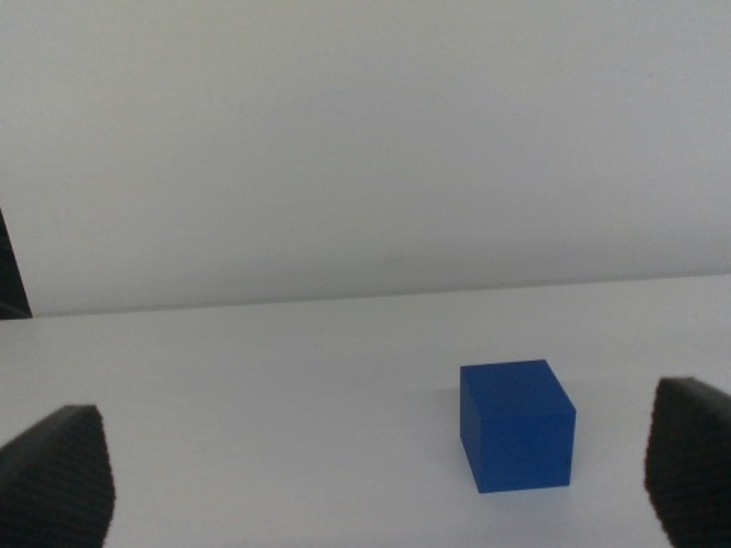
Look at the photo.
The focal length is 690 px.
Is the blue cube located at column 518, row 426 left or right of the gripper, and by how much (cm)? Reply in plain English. I need to move sideways to line up with the blue cube located at column 518, row 426, and the move is 8.2 cm right.
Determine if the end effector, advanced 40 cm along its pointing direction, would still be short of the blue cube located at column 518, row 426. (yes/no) No.
